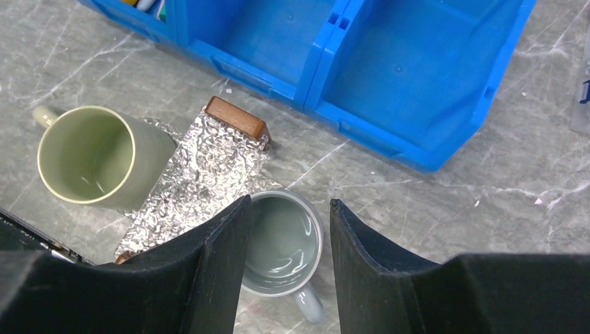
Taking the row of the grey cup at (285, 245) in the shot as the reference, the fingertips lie above it.
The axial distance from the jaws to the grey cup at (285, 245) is 2.8 inches.
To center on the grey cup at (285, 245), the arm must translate left.
